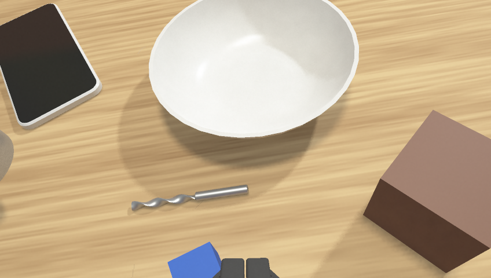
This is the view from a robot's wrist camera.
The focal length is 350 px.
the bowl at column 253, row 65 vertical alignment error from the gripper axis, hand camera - Up by 8.2 cm.
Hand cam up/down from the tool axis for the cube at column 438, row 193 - Up.
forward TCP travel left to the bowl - 18.4 cm.
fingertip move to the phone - Left by 18.4 cm, up by 8.1 cm, forward by 21.0 cm.
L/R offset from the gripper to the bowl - Right by 0.8 cm.
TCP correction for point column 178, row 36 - Left by 5.4 cm, up by 10.5 cm.
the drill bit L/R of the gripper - Left.
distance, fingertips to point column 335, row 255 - 10.0 cm.
